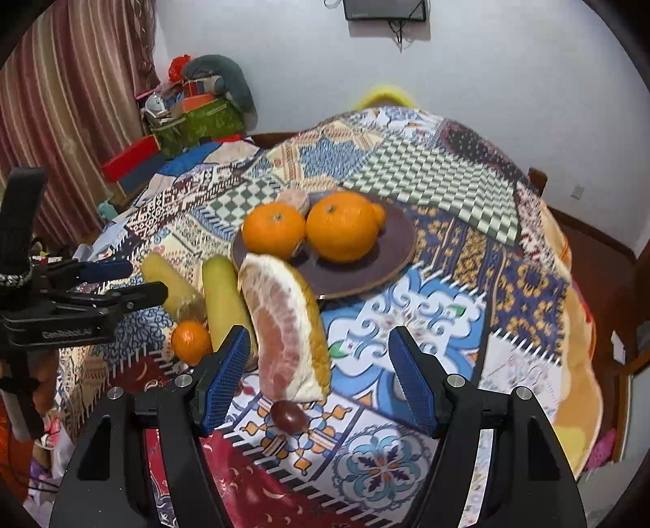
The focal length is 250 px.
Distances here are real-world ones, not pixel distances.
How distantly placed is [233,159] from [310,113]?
74.5cm

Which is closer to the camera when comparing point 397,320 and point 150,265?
point 397,320

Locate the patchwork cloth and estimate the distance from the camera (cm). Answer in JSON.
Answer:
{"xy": [447, 301], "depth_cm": 19.4}

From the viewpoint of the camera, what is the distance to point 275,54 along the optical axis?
106.2 cm

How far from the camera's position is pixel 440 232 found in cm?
25.8

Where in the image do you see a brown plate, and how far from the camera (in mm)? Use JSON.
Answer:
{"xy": [390, 260], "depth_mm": 222}

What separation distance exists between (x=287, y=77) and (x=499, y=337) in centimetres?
159.5

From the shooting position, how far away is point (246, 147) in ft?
2.94

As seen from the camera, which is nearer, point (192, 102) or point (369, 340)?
point (369, 340)

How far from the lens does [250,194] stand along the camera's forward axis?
33.9cm

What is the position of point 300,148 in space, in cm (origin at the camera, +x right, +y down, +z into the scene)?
(-3.1, -22.5, 42.8)

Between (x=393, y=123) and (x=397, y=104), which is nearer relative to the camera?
(x=393, y=123)

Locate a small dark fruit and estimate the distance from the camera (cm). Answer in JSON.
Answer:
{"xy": [289, 415], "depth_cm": 13.7}

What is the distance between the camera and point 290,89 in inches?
48.29

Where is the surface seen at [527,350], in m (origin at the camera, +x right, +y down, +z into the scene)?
(0.183, 0.071, 0.154)

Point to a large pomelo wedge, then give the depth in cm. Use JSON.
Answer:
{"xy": [287, 325], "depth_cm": 16.2}

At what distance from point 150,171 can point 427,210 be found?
44.59 inches

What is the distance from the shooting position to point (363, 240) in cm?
21.1

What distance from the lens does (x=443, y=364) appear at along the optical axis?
15.4cm

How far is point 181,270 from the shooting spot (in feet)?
0.85

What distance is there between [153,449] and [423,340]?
0.733ft
